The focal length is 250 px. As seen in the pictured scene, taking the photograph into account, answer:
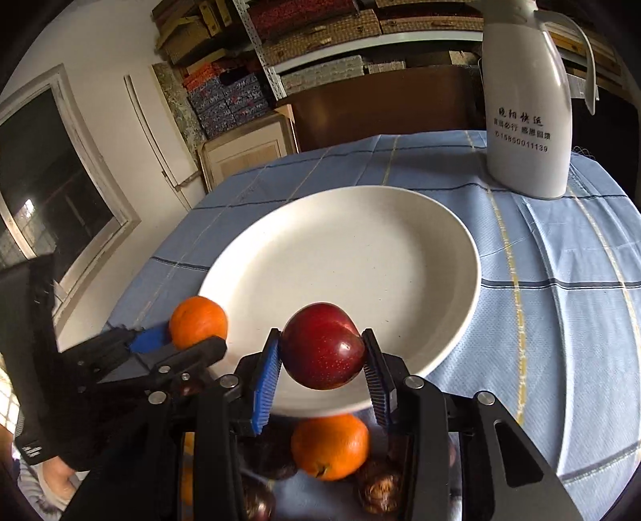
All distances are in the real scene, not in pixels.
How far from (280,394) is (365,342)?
0.078 m

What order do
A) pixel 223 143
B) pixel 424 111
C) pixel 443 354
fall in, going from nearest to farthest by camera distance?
pixel 443 354 → pixel 424 111 → pixel 223 143

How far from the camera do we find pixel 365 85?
82.0 cm

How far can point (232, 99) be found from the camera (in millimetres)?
1072

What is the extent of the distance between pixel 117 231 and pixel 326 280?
4.381 feet

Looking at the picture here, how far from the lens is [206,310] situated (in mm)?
159

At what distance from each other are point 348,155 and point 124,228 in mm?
1227

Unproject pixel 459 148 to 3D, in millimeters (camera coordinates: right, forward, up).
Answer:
(257, 367, 234)

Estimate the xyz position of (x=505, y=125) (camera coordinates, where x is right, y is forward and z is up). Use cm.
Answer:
(23.2, 20.3, 18.6)

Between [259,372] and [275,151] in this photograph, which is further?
[275,151]

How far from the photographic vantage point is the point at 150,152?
99.3 centimetres

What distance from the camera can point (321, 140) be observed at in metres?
1.052

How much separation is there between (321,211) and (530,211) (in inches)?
10.57

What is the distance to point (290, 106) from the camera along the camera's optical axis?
95.9cm

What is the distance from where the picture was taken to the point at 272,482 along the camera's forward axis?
4.60 inches

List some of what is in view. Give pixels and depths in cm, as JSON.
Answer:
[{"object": "orange", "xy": [198, 322], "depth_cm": 15.1}, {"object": "dark red apple", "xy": [322, 346], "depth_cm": 9.7}]

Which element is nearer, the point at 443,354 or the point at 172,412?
the point at 172,412

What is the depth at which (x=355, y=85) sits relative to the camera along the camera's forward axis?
0.832 meters
